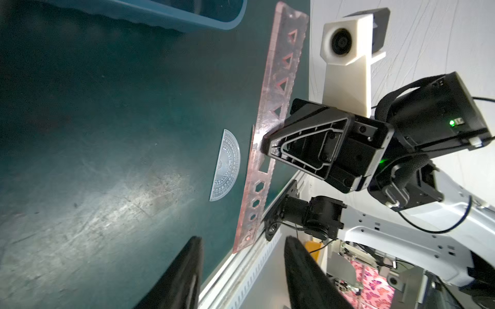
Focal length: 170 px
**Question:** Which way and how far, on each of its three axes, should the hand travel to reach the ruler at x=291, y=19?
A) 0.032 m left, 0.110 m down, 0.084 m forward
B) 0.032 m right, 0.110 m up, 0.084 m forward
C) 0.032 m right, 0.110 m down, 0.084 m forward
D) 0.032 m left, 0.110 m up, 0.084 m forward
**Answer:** B

